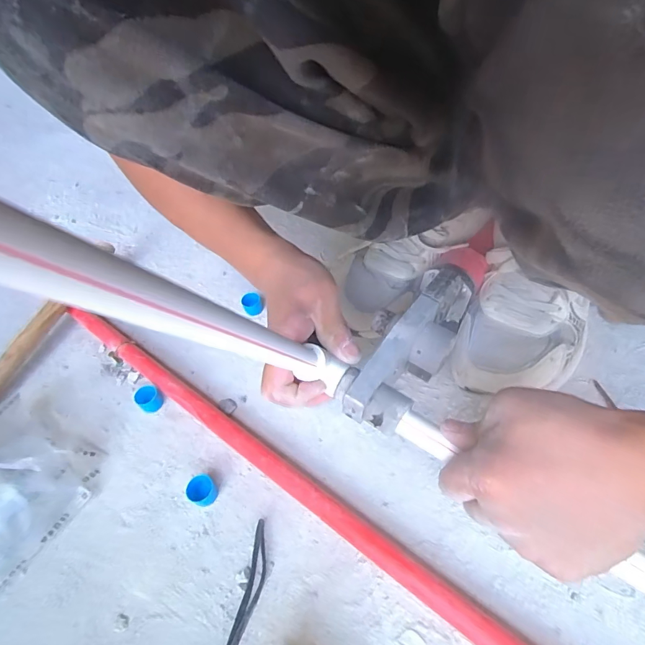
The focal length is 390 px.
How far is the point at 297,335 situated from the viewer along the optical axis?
0.31 metres

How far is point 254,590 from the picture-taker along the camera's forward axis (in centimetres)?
30.6

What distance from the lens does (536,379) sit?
35.6cm

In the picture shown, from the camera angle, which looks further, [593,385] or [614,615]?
[593,385]

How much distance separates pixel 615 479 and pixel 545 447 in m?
0.04

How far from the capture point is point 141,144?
0.18 meters

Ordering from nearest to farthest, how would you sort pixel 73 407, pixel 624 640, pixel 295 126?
pixel 295 126 < pixel 624 640 < pixel 73 407

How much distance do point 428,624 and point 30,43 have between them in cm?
39.1

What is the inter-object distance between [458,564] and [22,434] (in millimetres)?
417

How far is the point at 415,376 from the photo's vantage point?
0.41 meters

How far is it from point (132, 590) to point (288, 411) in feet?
0.63

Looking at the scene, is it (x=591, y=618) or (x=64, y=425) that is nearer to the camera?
(x=591, y=618)

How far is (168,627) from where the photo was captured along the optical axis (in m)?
0.30

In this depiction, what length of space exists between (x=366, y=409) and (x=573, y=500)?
13.7 centimetres

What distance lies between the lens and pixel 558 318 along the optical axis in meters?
0.37

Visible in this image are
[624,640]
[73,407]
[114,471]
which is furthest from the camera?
[73,407]

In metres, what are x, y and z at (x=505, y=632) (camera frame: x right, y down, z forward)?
(0.123, 0.209, 0.264)

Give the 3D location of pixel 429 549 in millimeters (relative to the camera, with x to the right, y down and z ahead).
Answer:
(85, 180, 312)

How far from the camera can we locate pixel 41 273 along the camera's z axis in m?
0.60

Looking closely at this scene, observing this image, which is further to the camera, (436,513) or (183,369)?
(183,369)

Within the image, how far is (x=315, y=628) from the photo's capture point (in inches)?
11.36

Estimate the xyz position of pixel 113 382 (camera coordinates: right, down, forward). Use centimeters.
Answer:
(-23.8, 6.8, 44.5)

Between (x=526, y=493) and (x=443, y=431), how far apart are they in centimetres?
7.3
